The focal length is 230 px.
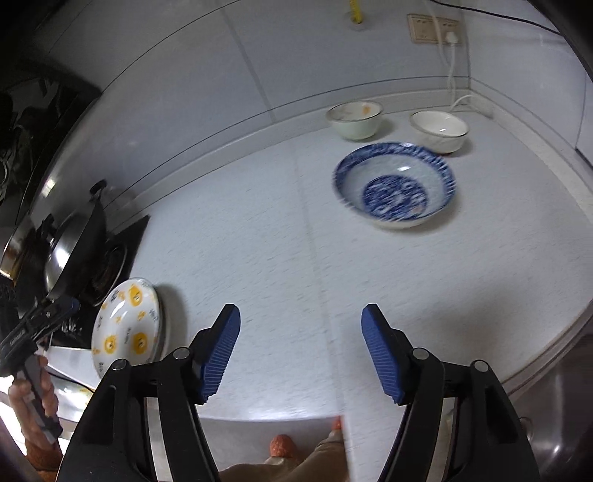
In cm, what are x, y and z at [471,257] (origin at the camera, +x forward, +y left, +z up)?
(21.7, -21.2, -1.0)

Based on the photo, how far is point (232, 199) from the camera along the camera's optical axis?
43.4cm

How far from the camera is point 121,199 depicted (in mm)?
555

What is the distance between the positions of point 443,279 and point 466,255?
0.048 meters

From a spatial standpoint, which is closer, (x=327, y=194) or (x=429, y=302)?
(x=429, y=302)

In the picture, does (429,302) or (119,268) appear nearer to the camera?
(429,302)

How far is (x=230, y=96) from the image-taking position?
40.7 cm

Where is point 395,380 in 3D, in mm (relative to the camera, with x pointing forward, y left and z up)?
(66, -35, -46)

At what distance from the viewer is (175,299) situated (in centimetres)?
33.4

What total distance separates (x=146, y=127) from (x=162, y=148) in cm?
7.6

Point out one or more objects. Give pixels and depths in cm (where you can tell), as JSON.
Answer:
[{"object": "cable", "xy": [440, 38]}, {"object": "pale green bowl", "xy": [353, 118]}, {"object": "white bowl", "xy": [439, 129], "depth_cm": 34.6}, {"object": "wok", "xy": [70, 241]}, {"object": "blue-patterned bowl", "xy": [394, 185], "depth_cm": 30.8}]

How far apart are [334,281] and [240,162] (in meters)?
0.398

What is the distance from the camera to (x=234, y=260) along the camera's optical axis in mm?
337

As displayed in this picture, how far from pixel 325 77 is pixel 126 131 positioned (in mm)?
504

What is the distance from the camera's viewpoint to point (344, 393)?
0.190 m

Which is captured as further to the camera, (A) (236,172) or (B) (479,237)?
(A) (236,172)

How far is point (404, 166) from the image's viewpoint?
0.310 m

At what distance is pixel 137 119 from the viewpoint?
0.387 meters
